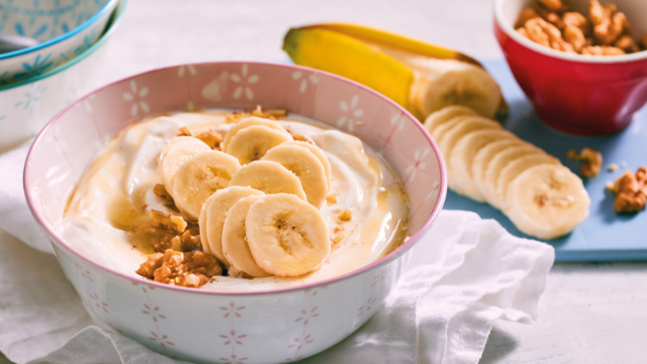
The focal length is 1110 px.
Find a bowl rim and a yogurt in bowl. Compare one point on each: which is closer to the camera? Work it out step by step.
Bowl rim: at (264, 292), depth ≈ 33.6 cm
Yogurt in bowl: at (156, 224), depth ≈ 39.9 cm
Compare the depths: 33.6 < 39.9
Closer to the camera: bowl rim
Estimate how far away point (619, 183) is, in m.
0.472
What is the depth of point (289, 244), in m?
0.360
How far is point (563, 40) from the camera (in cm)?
50.2
